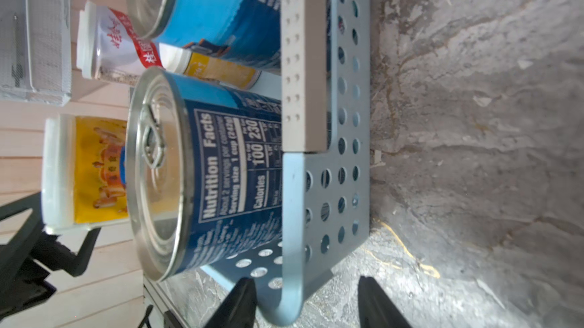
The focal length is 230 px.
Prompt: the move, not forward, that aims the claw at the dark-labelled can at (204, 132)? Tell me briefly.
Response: 1.8in to the left and 2.2in up to line up with the dark-labelled can at (204, 132).

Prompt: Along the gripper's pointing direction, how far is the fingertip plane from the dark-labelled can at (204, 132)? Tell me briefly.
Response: 1.0in ahead.

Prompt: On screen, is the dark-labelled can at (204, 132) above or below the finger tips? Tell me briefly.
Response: The dark-labelled can at (204, 132) appears above the finger tips in the image.

